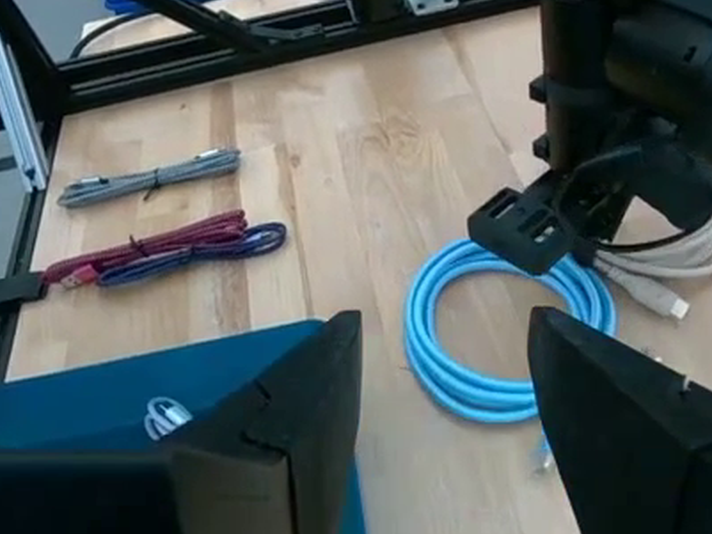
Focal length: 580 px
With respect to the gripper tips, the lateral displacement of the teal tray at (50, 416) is 23 centimeters left.
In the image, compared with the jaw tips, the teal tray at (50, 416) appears lower.
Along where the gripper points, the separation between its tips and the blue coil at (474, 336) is 25 centimeters.
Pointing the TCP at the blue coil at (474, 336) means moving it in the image down.
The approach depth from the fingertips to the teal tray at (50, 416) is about 21 centimeters.
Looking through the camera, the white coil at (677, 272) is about 40 centimeters away.
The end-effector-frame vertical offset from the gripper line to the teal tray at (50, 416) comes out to 18 centimeters down.
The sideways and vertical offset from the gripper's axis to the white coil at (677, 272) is 19 centimeters right and 11 centimeters down.
